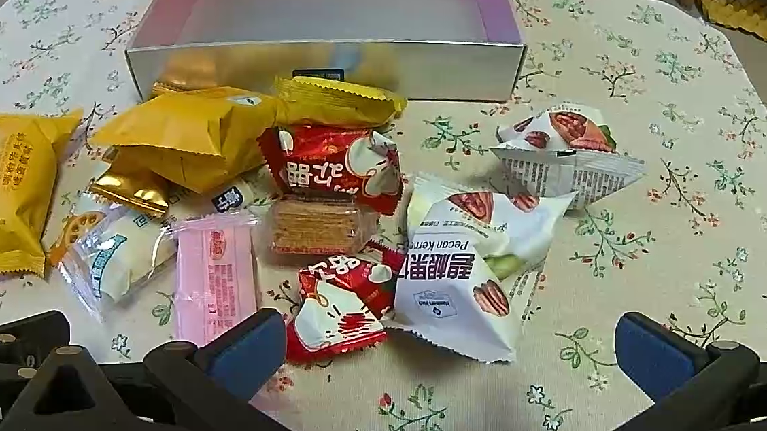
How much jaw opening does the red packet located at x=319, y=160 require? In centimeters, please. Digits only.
3.0
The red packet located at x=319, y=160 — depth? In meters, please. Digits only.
0.224
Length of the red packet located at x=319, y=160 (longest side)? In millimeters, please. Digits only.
71
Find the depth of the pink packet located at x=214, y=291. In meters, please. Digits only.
0.190
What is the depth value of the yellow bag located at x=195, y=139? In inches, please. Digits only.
7.4
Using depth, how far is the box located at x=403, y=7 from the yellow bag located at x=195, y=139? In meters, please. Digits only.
0.240
